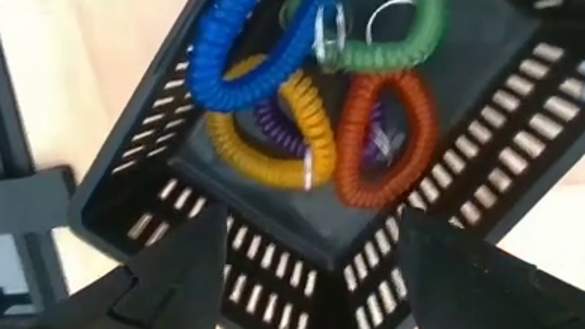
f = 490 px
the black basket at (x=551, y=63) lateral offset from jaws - right: 78 mm
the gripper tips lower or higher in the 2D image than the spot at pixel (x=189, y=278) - higher
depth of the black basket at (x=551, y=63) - 158 mm
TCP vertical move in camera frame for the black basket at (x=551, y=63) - up
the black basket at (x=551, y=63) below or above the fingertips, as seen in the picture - above
